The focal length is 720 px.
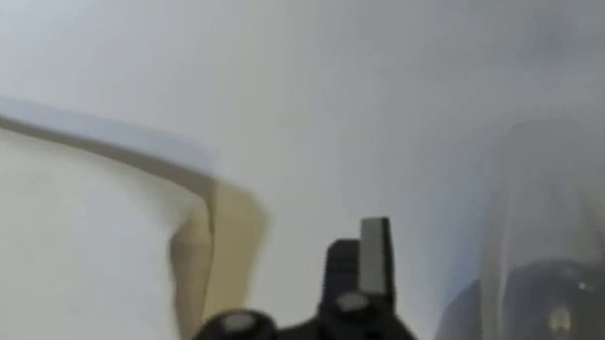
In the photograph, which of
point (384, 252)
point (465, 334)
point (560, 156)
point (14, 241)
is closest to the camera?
point (384, 252)

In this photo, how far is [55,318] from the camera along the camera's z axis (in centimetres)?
26.1

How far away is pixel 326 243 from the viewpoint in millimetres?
230

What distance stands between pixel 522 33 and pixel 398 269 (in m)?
0.08

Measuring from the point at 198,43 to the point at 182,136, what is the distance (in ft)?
0.10

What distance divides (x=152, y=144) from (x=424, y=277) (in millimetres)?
96

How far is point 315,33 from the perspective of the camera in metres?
0.21

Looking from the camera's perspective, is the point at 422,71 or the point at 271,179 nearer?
the point at 422,71

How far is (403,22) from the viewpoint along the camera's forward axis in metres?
0.20

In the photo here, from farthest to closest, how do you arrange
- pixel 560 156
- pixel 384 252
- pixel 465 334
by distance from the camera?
pixel 465 334, pixel 560 156, pixel 384 252

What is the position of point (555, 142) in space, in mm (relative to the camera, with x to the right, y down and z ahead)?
(72, -8, 200)

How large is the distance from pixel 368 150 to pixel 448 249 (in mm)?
40

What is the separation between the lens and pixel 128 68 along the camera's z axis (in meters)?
0.23

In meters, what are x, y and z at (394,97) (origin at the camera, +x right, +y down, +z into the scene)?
(0.027, -0.021, 0.208)

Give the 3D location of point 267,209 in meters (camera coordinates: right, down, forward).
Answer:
(-0.011, 0.013, 0.231)

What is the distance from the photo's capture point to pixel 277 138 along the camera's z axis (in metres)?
0.22

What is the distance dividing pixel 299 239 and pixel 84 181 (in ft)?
0.23

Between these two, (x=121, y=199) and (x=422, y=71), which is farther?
(x=121, y=199)

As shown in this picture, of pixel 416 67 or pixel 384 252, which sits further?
pixel 416 67

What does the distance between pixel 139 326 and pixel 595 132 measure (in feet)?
0.53

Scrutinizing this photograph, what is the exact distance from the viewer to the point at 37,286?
0.26 m

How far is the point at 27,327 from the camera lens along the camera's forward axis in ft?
0.87

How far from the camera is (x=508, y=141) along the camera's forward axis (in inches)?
8.01
